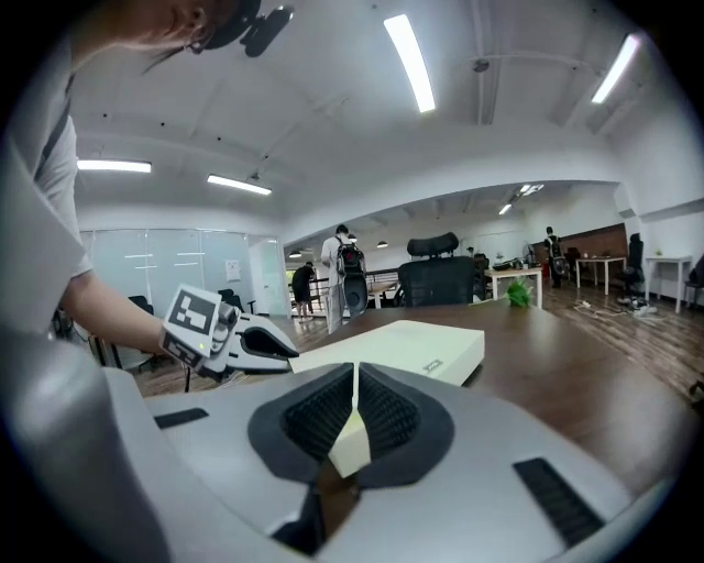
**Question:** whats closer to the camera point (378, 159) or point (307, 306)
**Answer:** point (378, 159)

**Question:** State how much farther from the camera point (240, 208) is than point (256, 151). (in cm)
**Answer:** 95

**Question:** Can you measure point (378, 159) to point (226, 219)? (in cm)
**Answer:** 365

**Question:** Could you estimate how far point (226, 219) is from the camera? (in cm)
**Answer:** 316

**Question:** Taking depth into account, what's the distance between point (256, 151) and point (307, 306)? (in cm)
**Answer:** 393

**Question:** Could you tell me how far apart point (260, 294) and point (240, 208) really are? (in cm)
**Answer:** 241

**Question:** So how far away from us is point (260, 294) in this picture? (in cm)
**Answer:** 443

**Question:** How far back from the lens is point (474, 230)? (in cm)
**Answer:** 452

